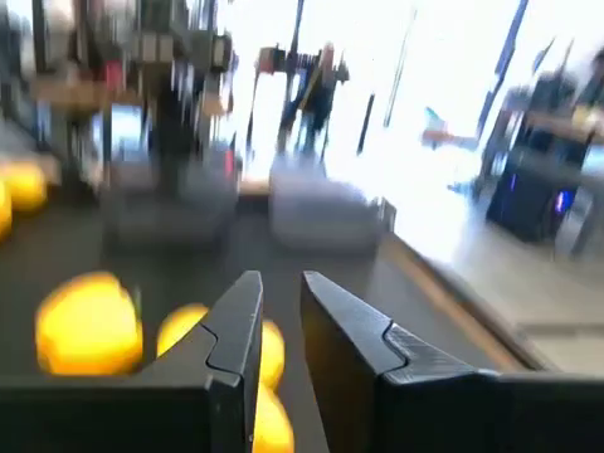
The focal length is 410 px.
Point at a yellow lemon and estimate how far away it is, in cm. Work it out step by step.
Position in the image: (89, 339)
Opposite edges: (37, 323), (139, 323)
Apparent span = 139 − 37 = 102 px
Actual span ≈ 8.1 cm
Distance from the camera = focal length × actual span ÷ apparent span = 410 × 8.1 ÷ 102 = 32.6 cm
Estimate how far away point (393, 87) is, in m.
4.70
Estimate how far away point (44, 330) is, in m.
0.32
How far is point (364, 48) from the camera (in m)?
4.50
